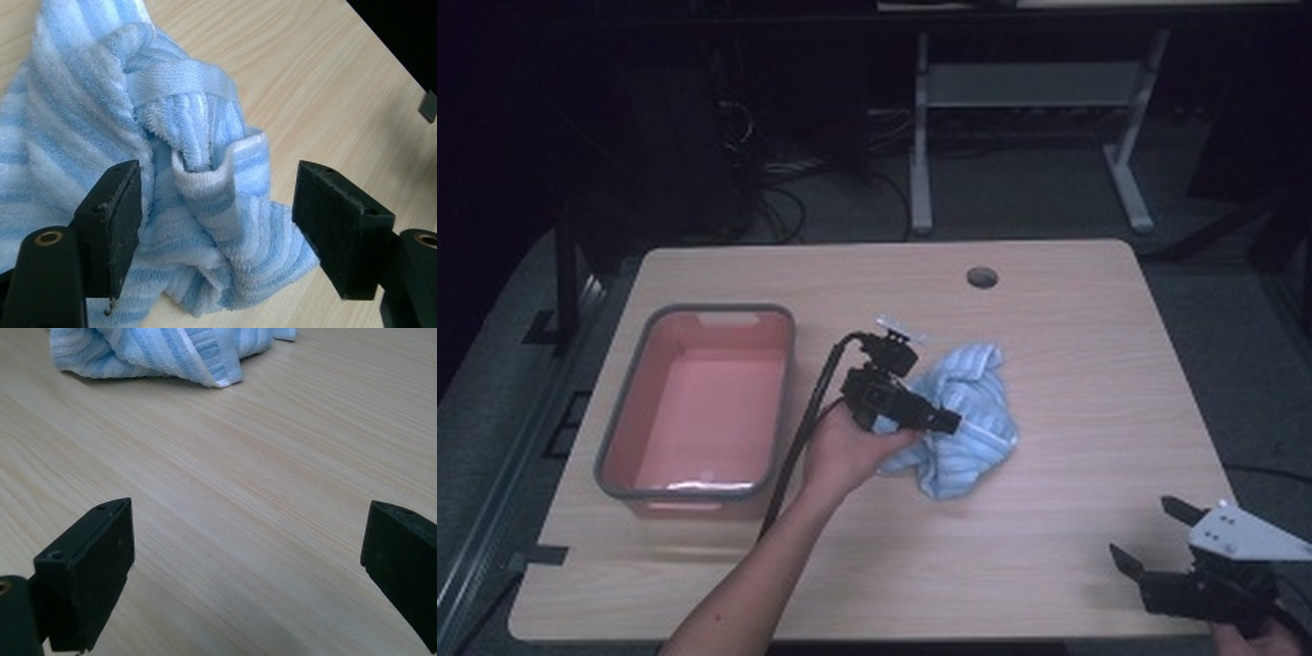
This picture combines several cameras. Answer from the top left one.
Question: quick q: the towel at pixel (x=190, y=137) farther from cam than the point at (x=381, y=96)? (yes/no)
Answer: No.

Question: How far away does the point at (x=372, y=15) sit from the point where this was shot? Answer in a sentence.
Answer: The point at (x=372, y=15) sits about 17.5 inches away.

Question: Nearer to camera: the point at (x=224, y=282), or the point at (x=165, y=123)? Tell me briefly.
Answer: The point at (x=165, y=123).

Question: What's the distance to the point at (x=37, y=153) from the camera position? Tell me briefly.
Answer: About 5.0 inches.

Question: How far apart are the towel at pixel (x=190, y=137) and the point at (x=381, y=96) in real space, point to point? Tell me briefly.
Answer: approx 11.2 inches

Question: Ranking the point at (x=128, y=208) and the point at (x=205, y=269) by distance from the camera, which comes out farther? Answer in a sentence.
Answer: The farther one is the point at (x=205, y=269).

